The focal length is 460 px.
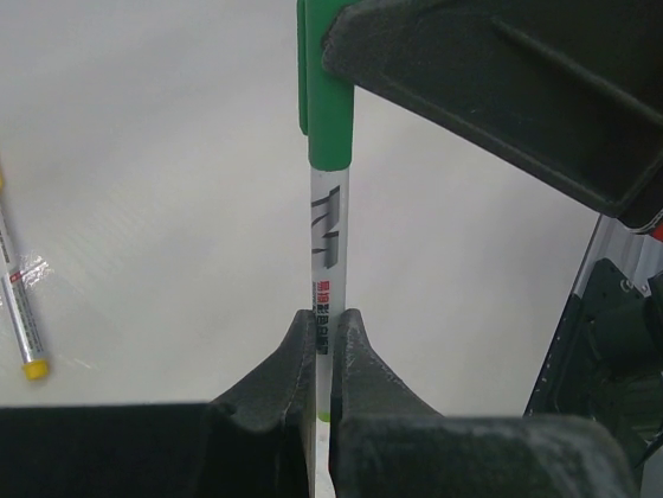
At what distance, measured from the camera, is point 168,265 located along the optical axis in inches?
11.07

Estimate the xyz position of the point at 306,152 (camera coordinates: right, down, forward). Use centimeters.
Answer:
(-2.0, -7.5, 36.1)

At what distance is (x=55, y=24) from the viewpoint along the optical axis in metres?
0.308

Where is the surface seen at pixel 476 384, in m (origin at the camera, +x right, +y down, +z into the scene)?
(0.111, 0.104, 0.347)

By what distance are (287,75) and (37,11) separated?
17.4 cm

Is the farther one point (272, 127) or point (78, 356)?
point (272, 127)

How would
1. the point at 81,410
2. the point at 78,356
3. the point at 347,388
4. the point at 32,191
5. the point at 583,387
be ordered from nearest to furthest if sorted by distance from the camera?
the point at 81,410
the point at 347,388
the point at 78,356
the point at 32,191
the point at 583,387

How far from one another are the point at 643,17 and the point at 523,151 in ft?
0.117

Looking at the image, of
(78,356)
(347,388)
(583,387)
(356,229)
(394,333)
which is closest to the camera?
(347,388)

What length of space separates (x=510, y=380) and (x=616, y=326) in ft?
0.355

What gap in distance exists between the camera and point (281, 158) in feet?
1.142

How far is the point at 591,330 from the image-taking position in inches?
15.94

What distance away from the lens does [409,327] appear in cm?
34.0

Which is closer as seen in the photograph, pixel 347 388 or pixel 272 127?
pixel 347 388

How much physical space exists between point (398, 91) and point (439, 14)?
17mm

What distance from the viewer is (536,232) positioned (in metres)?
0.452

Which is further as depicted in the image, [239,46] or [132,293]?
[239,46]

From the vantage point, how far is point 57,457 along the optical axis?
0.033 m

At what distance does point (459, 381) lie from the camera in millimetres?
342

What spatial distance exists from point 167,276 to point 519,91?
0.232m

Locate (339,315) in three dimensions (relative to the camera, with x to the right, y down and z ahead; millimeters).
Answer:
(2, 19, 133)

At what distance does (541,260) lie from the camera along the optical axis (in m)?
0.439

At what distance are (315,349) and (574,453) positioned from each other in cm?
7.9
